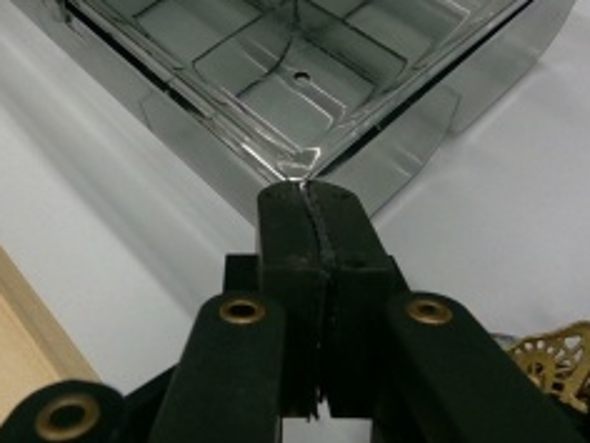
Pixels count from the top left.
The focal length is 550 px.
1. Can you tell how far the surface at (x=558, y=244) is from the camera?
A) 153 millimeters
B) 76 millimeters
A) 153 millimeters
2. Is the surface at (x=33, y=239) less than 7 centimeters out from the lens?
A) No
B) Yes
A) No
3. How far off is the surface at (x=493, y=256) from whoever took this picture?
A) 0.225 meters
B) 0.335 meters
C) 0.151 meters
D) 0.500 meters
C) 0.151 meters
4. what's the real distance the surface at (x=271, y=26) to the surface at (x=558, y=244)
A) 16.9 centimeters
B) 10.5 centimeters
B) 10.5 centimeters
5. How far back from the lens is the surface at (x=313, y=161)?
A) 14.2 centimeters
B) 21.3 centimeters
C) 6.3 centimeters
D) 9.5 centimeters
D) 9.5 centimeters
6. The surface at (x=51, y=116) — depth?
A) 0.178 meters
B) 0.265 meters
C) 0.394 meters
A) 0.178 meters
